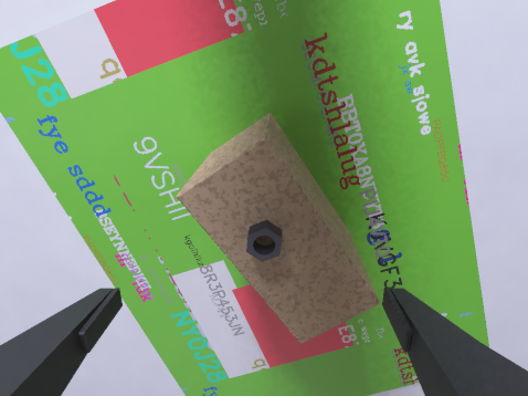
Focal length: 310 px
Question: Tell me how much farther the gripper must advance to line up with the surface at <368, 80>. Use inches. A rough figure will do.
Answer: 5 in.

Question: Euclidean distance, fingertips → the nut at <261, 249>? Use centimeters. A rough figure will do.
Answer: 3 cm from the fingertips.

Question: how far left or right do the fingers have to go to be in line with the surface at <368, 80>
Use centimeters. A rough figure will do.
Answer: For the surface at <368, 80>: 7 cm right.

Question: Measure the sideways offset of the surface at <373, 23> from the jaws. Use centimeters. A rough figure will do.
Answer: 7 cm right or so.

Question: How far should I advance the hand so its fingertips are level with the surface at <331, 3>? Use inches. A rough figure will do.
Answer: That'd be 5 in.

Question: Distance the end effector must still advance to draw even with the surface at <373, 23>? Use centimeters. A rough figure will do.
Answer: Roughly 12 cm ahead of the tips.

